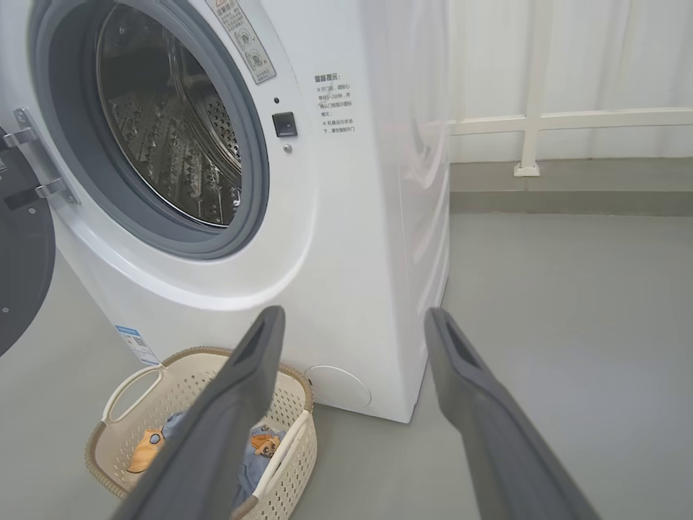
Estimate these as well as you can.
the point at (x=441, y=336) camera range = 9.3 centimetres
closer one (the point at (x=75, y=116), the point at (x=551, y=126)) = The point at (x=75, y=116)
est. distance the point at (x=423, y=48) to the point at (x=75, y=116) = 46.6 centimetres
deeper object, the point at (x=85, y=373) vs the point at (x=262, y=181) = The point at (x=85, y=373)
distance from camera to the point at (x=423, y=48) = 43.8 centimetres
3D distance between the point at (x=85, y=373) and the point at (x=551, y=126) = 140.2 centimetres
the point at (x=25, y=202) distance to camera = 48.9 centimetres
